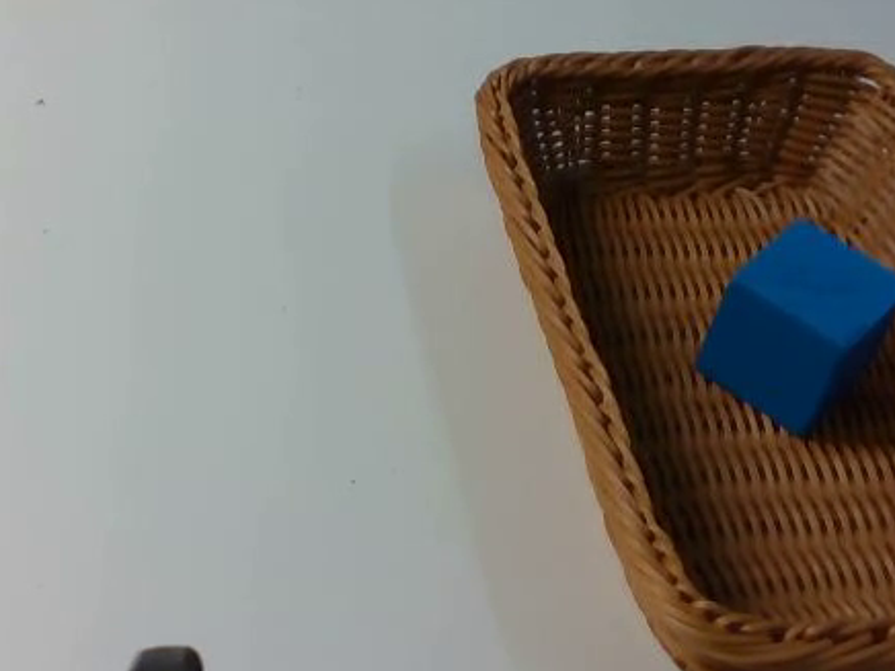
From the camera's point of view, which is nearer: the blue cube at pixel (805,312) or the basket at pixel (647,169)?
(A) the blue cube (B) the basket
(A)
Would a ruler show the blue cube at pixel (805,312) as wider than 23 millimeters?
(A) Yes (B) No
(A)
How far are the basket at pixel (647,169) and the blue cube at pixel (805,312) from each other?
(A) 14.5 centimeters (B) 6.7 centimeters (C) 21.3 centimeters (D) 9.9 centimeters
(A)
